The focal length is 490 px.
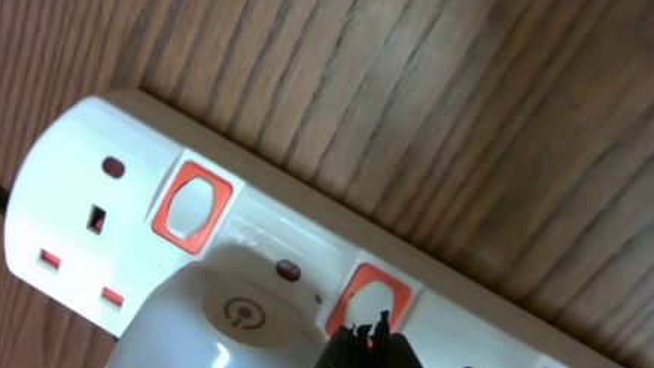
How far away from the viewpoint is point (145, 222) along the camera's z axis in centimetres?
13.6

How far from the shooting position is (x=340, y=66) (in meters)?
0.132

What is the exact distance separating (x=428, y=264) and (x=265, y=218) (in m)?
0.047

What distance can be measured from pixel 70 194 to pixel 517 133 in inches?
4.83

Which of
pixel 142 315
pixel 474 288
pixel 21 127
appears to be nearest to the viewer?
pixel 142 315

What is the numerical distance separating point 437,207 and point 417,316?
3.1 centimetres

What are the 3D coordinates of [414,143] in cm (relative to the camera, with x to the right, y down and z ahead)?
(2.4, -1.1, 13.1)

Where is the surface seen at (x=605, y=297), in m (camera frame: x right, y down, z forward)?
(0.078, 0.032, 0.127)

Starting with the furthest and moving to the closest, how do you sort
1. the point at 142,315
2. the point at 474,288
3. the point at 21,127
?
the point at 21,127 → the point at 474,288 → the point at 142,315

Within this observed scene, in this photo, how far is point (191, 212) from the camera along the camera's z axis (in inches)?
5.20

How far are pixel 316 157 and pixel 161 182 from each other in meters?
0.042

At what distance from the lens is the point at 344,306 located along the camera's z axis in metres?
0.126

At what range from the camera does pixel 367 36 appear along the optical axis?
0.127 metres

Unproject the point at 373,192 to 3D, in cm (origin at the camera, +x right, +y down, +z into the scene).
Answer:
(1.4, 0.3, 14.0)

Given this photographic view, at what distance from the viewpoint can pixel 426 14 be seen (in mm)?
120

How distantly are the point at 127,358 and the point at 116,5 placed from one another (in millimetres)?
100

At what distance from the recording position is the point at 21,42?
16.3 centimetres

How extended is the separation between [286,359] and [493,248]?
2.59 inches

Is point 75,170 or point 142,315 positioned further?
point 75,170

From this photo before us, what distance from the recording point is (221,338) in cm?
10.1

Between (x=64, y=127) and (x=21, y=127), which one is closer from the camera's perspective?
(x=64, y=127)

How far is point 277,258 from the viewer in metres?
0.128
